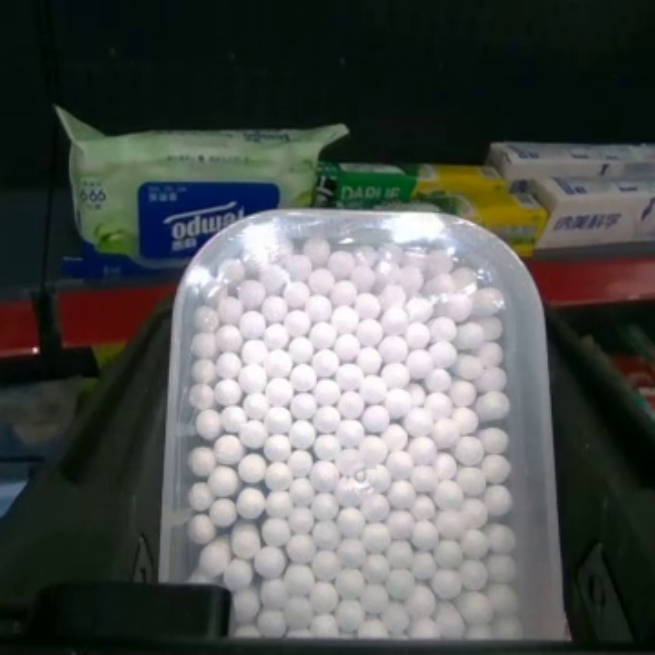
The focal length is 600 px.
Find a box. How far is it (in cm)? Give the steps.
Location: (650, 208)
Edges: (635, 178), (639, 238)
Span in pixels = √((639 − 635)² + (238 − 178)²) = 60 px
Real span ≈ 5.6 cm
Depth = focal length × real span / span in pixels = 600 × 5.6 / 60 = 56.0 cm
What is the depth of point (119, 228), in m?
0.403
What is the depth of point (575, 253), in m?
0.531
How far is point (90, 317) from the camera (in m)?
0.430
